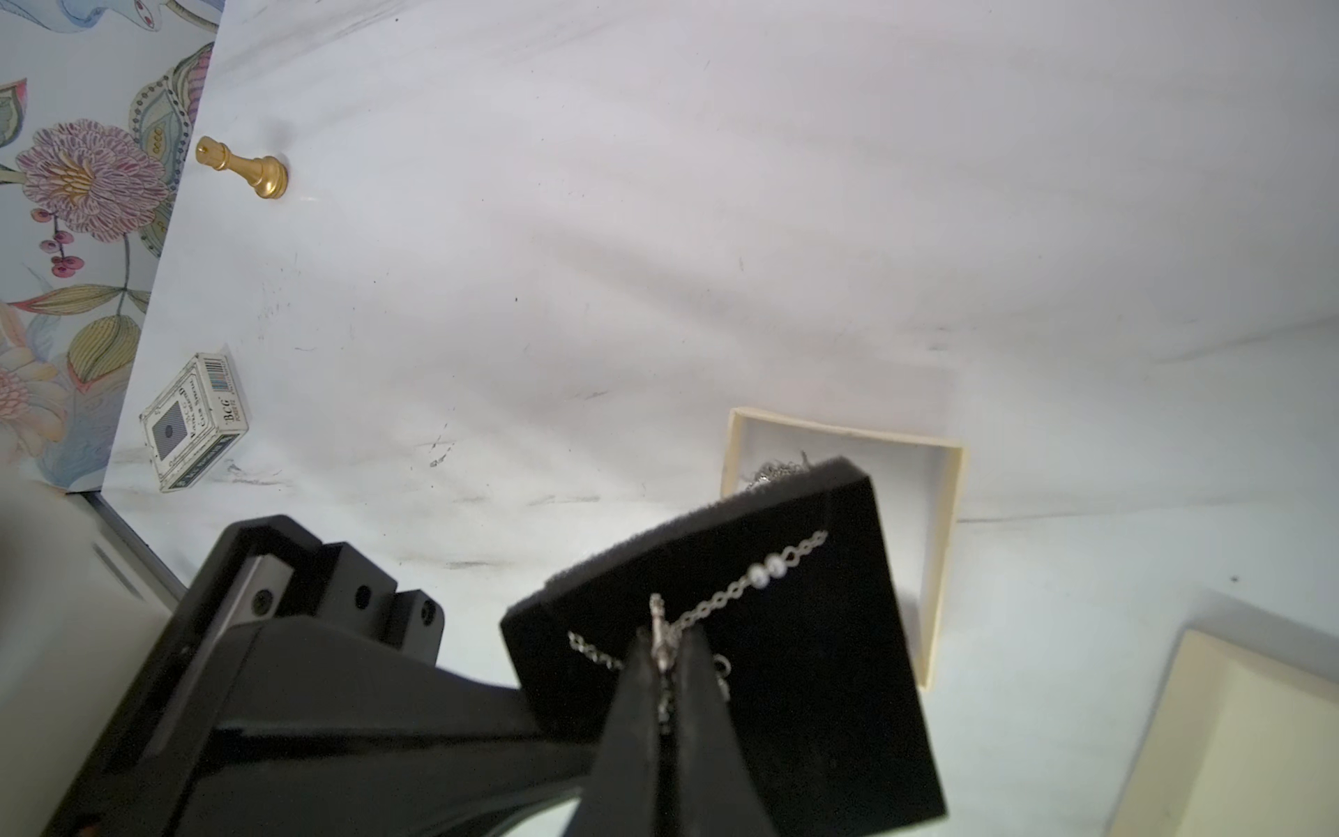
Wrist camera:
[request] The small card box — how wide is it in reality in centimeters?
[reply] About 9.4 cm.
